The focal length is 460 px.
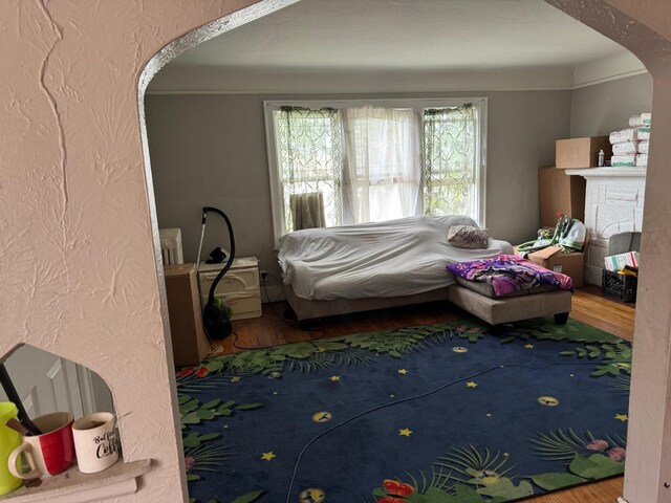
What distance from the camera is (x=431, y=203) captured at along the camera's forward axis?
5.28 metres

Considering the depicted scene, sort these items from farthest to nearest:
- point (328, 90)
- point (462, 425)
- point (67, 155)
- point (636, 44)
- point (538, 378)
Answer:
point (328, 90) → point (538, 378) → point (462, 425) → point (636, 44) → point (67, 155)

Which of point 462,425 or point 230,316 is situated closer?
point 462,425

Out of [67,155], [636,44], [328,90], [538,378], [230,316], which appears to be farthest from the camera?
[328,90]

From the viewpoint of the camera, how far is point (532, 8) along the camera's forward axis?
9.64ft

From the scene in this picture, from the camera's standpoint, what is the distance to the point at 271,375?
318cm

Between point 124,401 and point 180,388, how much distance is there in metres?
2.19

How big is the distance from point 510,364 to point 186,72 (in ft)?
12.3

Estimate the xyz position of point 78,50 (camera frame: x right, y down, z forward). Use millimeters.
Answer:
(-490, -382, 881)

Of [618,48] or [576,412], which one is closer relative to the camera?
[576,412]

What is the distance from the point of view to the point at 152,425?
1.06 m

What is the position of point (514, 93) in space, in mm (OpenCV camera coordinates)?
(2035, -1796, 5266)

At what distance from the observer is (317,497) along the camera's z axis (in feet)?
6.59

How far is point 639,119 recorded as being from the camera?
4.30 metres

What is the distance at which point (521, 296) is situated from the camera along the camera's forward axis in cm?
371

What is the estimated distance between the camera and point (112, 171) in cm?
93

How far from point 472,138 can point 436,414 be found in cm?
358

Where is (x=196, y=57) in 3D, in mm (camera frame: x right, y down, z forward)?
(-1166, -1632, 3881)

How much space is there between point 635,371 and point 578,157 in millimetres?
3877

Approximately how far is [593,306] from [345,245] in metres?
2.41

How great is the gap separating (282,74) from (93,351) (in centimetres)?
410

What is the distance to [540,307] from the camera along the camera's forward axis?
12.3 feet
